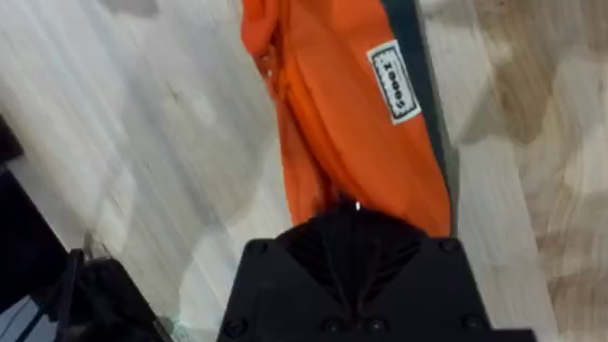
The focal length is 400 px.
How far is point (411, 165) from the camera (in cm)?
20.0
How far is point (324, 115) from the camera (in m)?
0.179
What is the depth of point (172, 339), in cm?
43.3
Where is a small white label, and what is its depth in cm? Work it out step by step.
Location: (394, 82)
Endpoints: (381, 45), (407, 119)
Span in pixels = √((407 − 381)² + (119 − 45)²) = 78 px
True span ≈ 4.0 cm
Distance from the camera = focal length × true span ÷ span in pixels = 400 × 4.0 ÷ 78 = 20.5 cm
